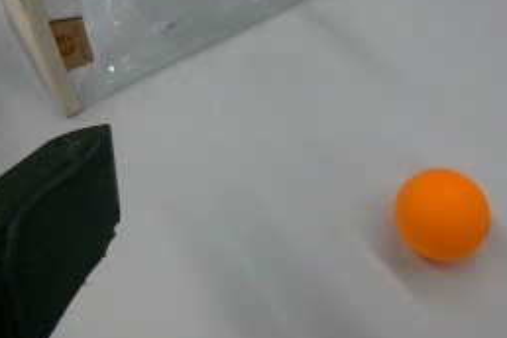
Input: To bring the orange ball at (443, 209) to the middle of the view, should the viewport pan right or left?
a: left
b: right
Output: b
Input: If only the left half of the picture were blacked out, would the orange ball be mostly blacked out too?
a: no
b: yes
Output: a
